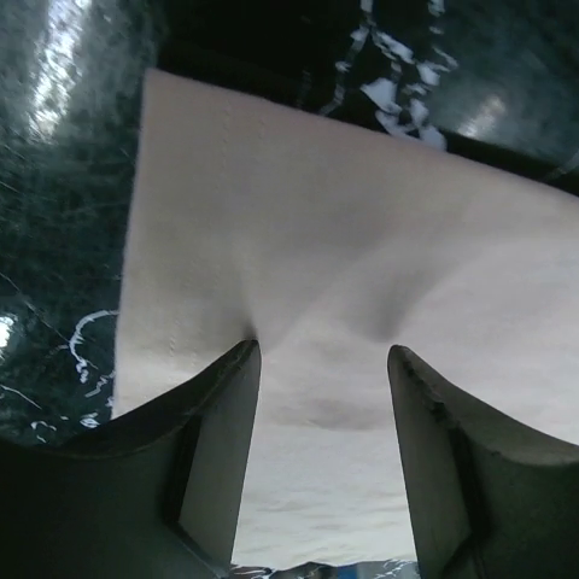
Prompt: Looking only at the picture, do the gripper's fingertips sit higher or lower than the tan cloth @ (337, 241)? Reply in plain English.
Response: The gripper's fingertips are lower in the picture.

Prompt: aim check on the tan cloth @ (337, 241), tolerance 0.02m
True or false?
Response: False.

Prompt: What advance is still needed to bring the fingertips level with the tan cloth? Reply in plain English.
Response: The forward distance from the fingertips along the approach axis to the tan cloth is 0.010m.

